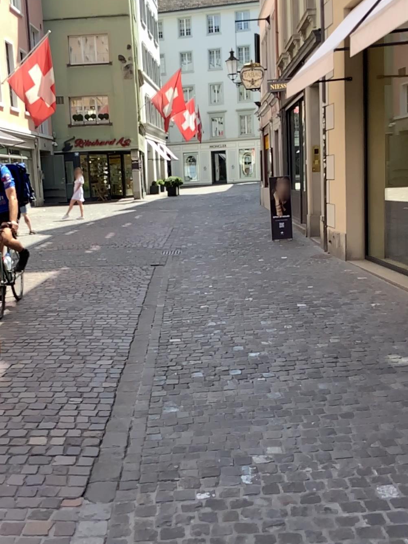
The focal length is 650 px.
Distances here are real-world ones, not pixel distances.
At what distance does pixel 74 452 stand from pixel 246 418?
103cm

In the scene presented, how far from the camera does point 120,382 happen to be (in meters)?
4.61

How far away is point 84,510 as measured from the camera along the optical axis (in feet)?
9.61

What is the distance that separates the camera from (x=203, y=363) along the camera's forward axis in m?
4.93

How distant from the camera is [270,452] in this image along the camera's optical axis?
135 inches

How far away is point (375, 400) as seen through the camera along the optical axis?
4.05 meters

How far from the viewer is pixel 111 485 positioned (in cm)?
315

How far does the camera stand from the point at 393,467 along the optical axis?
317cm

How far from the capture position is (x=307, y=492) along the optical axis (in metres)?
2.98

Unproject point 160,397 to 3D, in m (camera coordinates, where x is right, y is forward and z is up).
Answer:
(-0.29, 4.31, -0.83)

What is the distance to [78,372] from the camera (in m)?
4.77

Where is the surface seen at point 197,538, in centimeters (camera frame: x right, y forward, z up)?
(-3, 266, -108)

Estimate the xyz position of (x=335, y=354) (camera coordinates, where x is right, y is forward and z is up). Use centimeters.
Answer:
(99, 498, -63)
